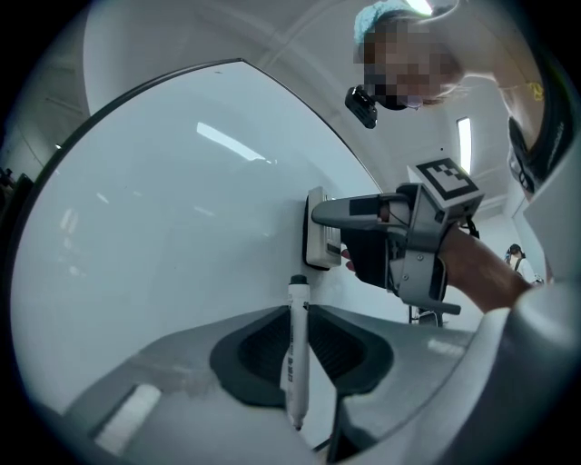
Depth of the spot at pixel (406,143) from the viewer (cm)? Just the number. Answer: 180.2
How far into the scene is the spot at pixel (315,302), counting from the camera (cm)? Just the number. Answer: 18.0
How much distance separates the camera from the spot at pixel (260,262) (cm)? Just the number. Answer: 14.5
closest to cam between the spot at pixel (169,274) and the spot at pixel (201,131)? Answer: spot at pixel (169,274)
In the actual world, the spot at pixel (343,173) is how far from the spot at pixel (322,343) (cm)? Just the number. Answer: 39.9
Is the spot at pixel (343,173) at less than 20 centimeters from the camera? Answer: nope
